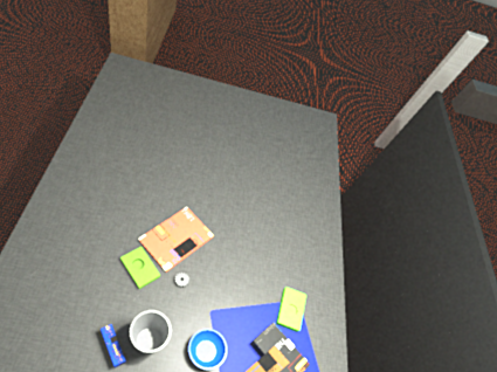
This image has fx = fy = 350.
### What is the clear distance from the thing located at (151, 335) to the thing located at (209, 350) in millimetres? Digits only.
60

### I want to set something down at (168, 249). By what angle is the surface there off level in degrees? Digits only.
0

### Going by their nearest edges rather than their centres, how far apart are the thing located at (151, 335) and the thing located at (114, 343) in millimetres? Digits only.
33

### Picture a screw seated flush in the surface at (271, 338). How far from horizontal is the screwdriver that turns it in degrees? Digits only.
90

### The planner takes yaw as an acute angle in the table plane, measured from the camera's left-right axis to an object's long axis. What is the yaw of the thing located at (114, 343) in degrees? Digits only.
59

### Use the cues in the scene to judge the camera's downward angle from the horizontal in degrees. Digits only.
51

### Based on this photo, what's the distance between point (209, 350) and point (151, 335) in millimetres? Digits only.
151

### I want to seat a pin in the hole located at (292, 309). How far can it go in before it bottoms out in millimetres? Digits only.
5

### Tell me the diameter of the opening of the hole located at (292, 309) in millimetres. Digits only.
31

